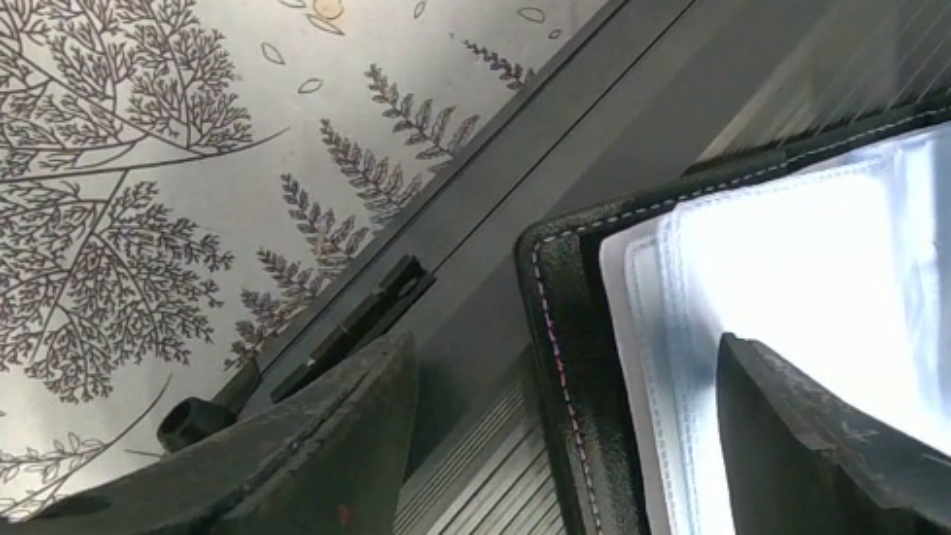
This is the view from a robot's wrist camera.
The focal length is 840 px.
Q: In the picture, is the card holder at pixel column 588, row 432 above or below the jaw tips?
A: Below.
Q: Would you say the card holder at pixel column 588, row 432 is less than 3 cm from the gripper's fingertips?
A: Yes.
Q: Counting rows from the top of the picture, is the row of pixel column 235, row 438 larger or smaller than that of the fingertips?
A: Larger.
